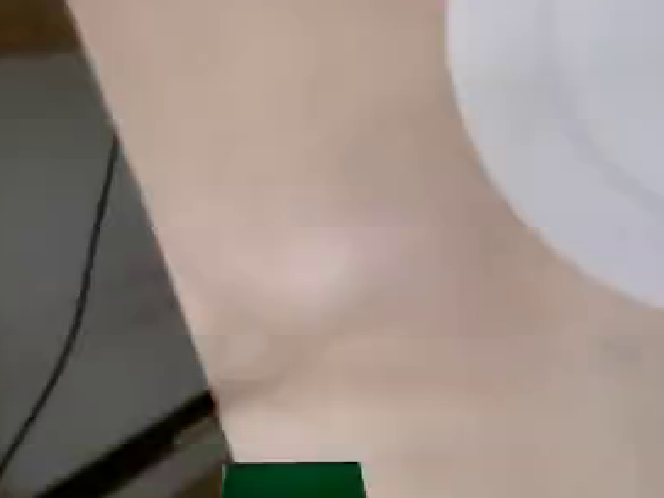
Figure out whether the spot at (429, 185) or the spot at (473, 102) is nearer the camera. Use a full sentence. The nearer to the camera, of the spot at (473, 102) and the spot at (429, 185), is the spot at (473, 102).
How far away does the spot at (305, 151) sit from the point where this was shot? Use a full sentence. The spot at (305, 151) has a depth from the camera of 28.5 centimeters.
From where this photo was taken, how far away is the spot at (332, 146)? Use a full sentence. Judging by eye, the spot at (332, 146) is 27.7 centimeters from the camera.
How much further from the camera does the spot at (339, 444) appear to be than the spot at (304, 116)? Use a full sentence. Depth-wise, the spot at (339, 444) exceeds the spot at (304, 116) by 5.1 centimeters.
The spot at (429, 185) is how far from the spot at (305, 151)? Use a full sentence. distance from the spot at (305, 151) to the spot at (429, 185) is roughly 6.1 centimeters
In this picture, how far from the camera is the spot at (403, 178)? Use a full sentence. Measured from the camera, the spot at (403, 178) is 26.3 centimeters away.
